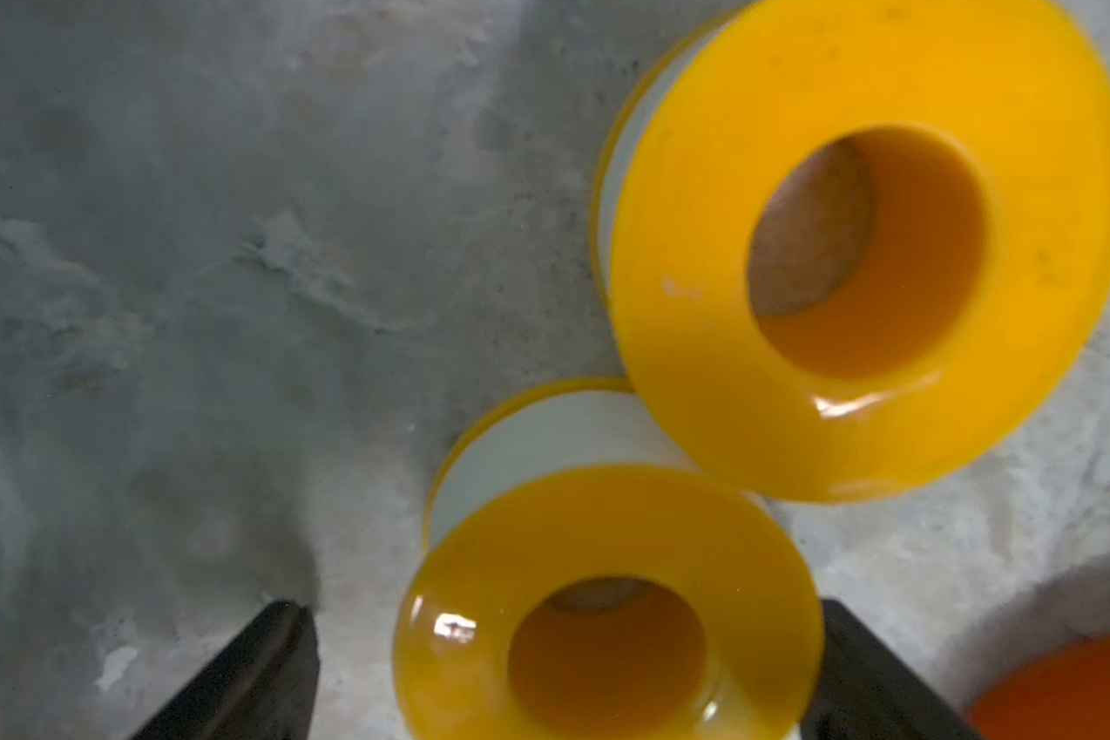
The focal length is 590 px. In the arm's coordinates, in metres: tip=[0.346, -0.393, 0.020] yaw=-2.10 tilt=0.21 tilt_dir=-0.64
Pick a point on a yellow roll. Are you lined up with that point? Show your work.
Yellow roll: pixel (635, 689)
Where the gripper would land: (554, 620)
Gap right in the image ~ 0.012 m
Gap up in the image ~ -0.005 m
Image right, in the arm's axes = (cos(yaw), sin(yaw)) = (cos(-2.10), sin(-2.10)) = (-0.505, -0.863)
Image up, in the arm's axes = (-sin(yaw), cos(yaw)) = (0.863, -0.505)
Move = gap right * image right + gap up * image up = 0.012 * (-0.505, -0.863) + (-0.005) * (0.863, -0.505) = (-0.010, -0.008) m
Target = tip + move = (0.346, -0.393) + (-0.010, -0.008) = (0.336, -0.401) m
Length of the move = sqrt((-0.010)**2 + (-0.008)**2) = 0.013 m
Lined up (within 0.02 m)? 0.013 < 0.02, so yes
